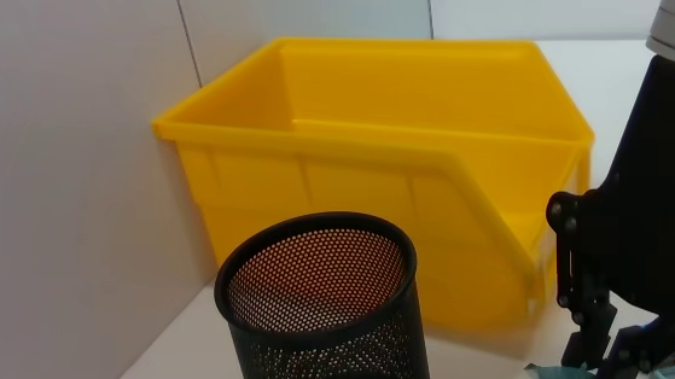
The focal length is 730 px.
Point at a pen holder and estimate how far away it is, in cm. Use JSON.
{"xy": [325, 339], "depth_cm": 26.1}
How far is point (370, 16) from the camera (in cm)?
66.8
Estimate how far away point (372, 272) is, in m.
0.329
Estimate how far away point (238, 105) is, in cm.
47.0
